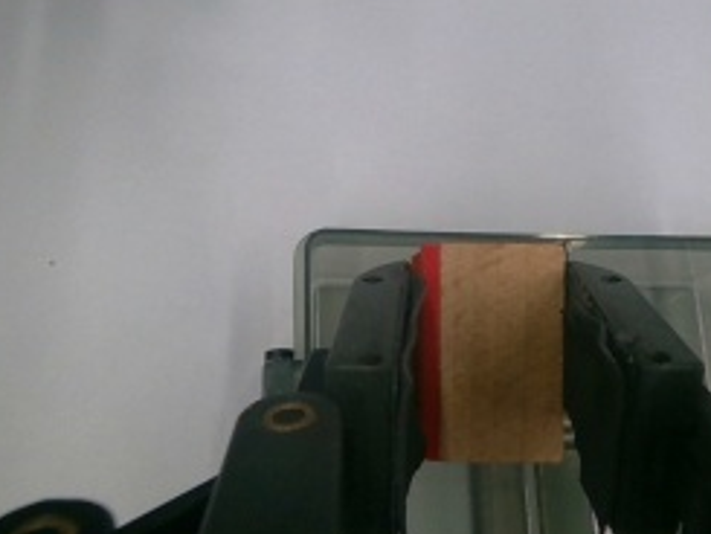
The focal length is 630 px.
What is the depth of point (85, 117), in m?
0.18
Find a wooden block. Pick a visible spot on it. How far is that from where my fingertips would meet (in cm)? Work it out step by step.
Where the fingertips would meet: pixel (484, 309), depth: about 11.2 cm
Wooden block: pixel (491, 309), depth: about 8.5 cm
Forward = object depth - fingertip depth = 8.5 - 11.2 = -2.7 cm
Right of the fingertips: about -0.1 cm
Down from the fingertips: about -0.2 cm
Straight-line distance = sqrt(forward^2 + right^2 + down^2) = sqrt((-2.7)^2 + (-0.1)^2 + (-0.2)^2) = 2.7 cm
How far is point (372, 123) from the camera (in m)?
0.20
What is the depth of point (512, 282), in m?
0.09
